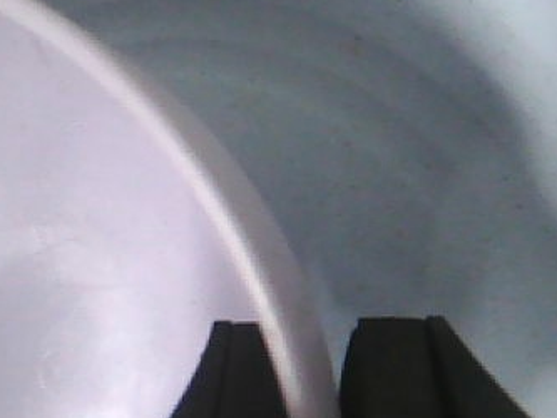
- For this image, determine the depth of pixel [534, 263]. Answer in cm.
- Pixel [534, 263] appears at a camera distance of 13.8 centimeters.
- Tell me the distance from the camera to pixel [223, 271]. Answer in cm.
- The estimated depth of pixel [223, 271] from the camera is 13.4 centimeters.
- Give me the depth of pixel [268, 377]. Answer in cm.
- As far as I can tell, pixel [268, 377] is 9.5 centimeters from the camera.
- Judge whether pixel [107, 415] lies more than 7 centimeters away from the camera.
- yes
